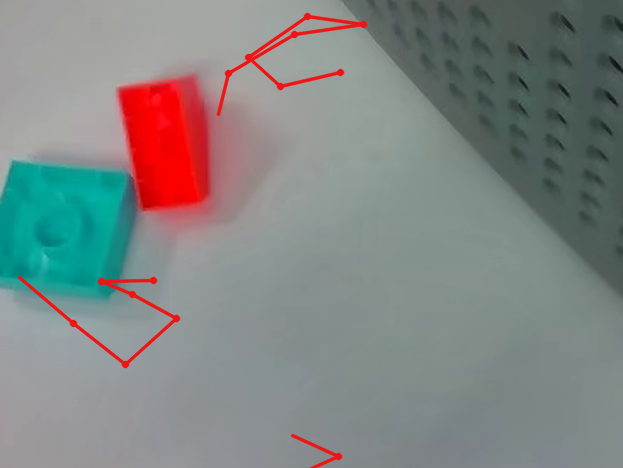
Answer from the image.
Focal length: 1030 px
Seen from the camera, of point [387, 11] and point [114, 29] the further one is point [114, 29].
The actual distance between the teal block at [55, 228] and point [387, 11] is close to 99 mm.
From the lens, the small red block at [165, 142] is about 257 mm away.
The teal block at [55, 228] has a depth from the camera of 261 mm.
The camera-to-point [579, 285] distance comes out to 239 mm.
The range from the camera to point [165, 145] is 257 mm.
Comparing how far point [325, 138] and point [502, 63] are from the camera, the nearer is point [502, 63].
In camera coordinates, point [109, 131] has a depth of 281 mm.
